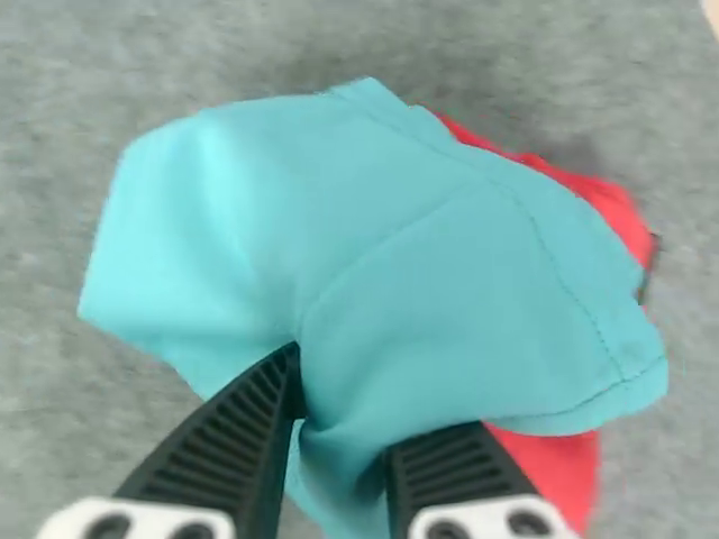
Q1. Work out how far the surface at (664, 143) is from the camera's viewpoint. [inches] No need to be exact. Don't use digits.
A1. twelve inches

Q2. Between the surface at (123, 21) and the surface at (489, 520), which is at greater depth?
A2. the surface at (123, 21)

Q3. Tell me how far into the scene the surface at (473, 124) sits, measured from the camera. [inches] No need to be exact. Don't use digits.
A3. eleven inches

Q4. I want to know how far the surface at (644, 481) is from the surface at (484, 49). [inches] No need to be exact. Don't use digits.
A4. ten inches

Q5. I want to know how far the surface at (644, 481) is from the camera. [inches] No need to be exact. Don't use digits.
A5. twelve inches

Q6. How far from the camera would you say the surface at (484, 49) is? [inches] No need to be exact. Don't use digits.
A6. eleven inches

